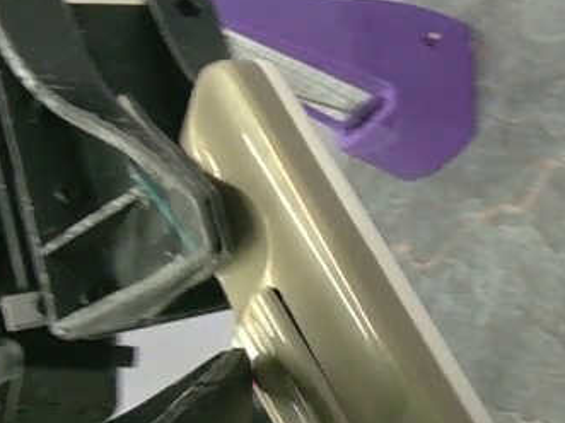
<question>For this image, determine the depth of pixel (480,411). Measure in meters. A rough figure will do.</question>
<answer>about 0.12 m</answer>
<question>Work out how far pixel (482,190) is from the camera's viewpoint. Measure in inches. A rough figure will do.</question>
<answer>about 19 in</answer>
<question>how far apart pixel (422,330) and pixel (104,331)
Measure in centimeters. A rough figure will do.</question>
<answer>about 11 cm</answer>
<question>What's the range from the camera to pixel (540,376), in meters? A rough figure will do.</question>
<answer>about 0.40 m</answer>
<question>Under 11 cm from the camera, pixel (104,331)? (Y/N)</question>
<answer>N</answer>
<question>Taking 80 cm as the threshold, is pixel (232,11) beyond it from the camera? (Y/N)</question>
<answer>N</answer>
